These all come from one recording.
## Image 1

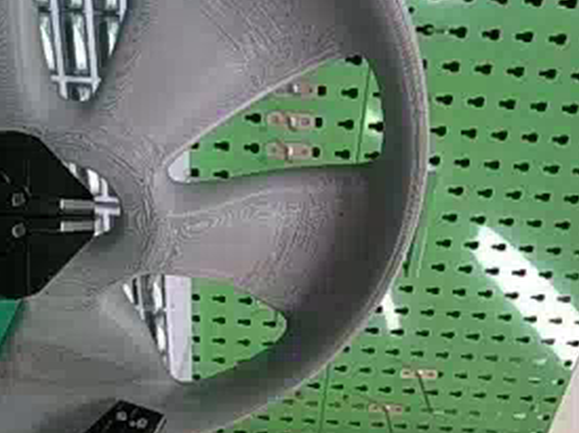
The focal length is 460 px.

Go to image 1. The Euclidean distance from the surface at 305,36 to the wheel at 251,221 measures 3.3 in.
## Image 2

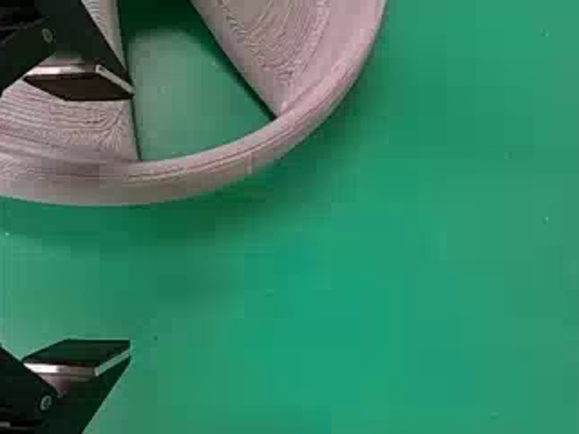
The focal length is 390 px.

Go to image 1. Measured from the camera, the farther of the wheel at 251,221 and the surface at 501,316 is the surface at 501,316.
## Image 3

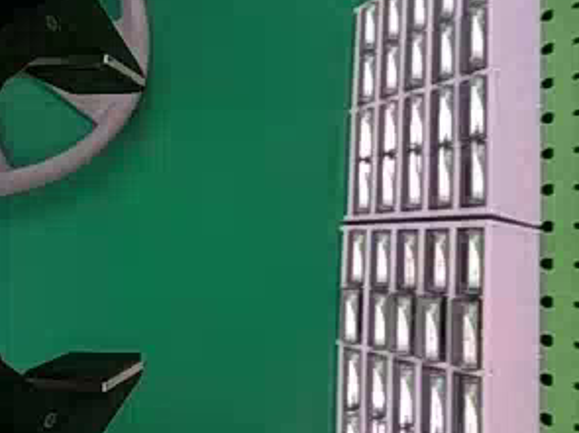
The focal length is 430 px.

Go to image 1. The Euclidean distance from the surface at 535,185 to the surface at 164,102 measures 30.0 in.
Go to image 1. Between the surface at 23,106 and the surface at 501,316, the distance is 35.8 in.
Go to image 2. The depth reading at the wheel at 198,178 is 7.3 in.
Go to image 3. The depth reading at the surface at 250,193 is 21.1 in.
